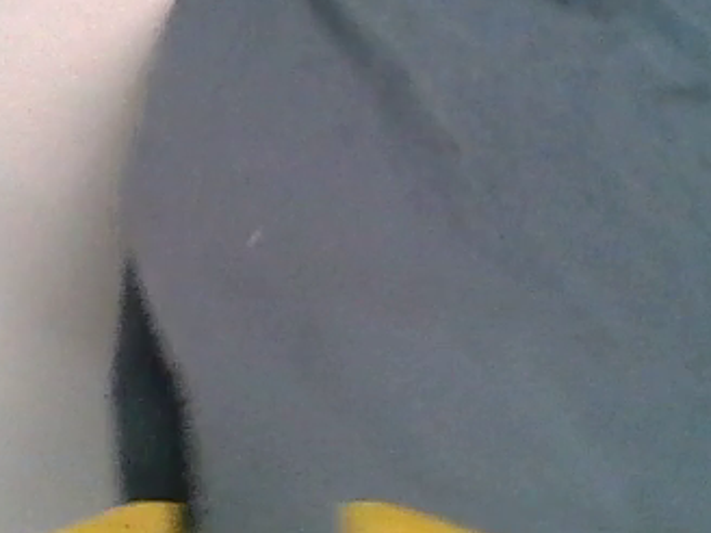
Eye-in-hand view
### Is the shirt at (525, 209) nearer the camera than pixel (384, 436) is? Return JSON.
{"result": false}

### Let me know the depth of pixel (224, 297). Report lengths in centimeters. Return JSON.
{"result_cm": 25.7}

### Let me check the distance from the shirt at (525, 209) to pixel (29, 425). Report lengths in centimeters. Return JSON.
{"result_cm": 20.3}

